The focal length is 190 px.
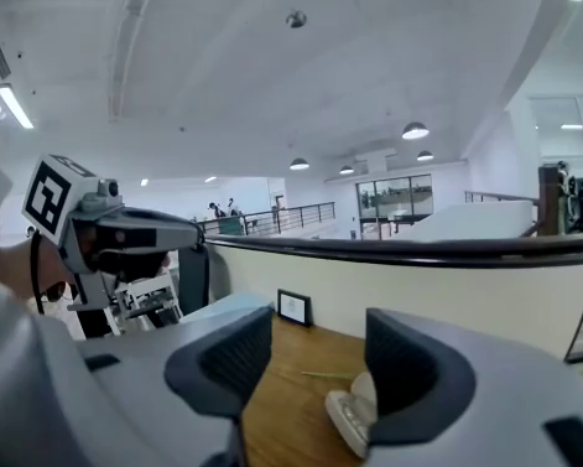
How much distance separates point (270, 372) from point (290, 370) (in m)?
0.055

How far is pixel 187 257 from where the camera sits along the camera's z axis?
1112 millimetres

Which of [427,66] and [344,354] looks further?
[427,66]

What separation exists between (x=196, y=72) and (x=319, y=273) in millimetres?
3784

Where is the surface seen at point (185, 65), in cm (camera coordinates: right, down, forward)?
(-184.7, -263.0, 218.3)

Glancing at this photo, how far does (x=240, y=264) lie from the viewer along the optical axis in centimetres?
92.4

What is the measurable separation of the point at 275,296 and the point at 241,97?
4.041m

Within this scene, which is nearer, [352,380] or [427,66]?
[352,380]

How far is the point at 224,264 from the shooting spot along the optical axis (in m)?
1.046

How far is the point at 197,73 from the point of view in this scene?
2.438 m

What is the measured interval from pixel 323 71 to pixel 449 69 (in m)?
2.470

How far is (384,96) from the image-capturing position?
3111mm

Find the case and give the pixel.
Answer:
(348, 416)

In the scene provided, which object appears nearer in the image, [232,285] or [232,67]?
[232,285]

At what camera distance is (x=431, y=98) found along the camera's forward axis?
9.484 ft

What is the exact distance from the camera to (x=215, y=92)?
3.003 m

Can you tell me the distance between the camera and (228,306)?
2.619ft

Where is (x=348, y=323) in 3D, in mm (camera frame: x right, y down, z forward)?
(174, 294, 557)
